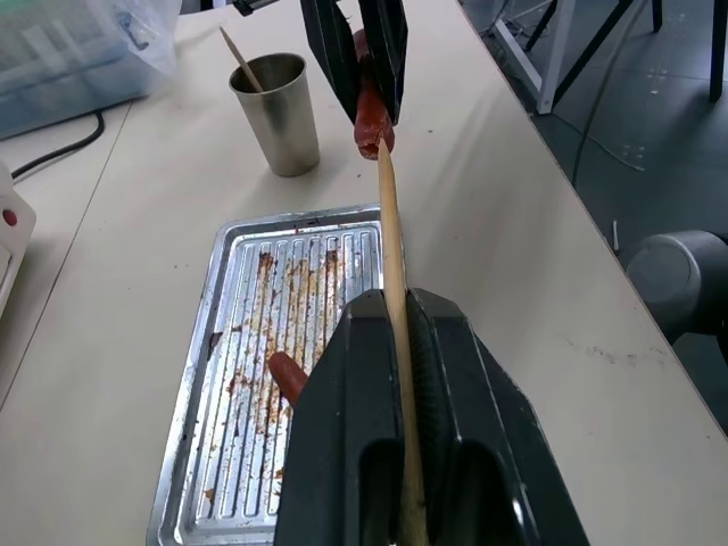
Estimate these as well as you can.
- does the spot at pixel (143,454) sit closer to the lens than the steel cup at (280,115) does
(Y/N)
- Y.
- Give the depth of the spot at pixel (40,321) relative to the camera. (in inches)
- Roughly 13.1 in.
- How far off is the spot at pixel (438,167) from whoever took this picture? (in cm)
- Somewhere near 36.8 cm.
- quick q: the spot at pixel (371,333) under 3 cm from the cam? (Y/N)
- N.
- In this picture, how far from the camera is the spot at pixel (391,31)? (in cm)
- Depth: 17.3 cm.
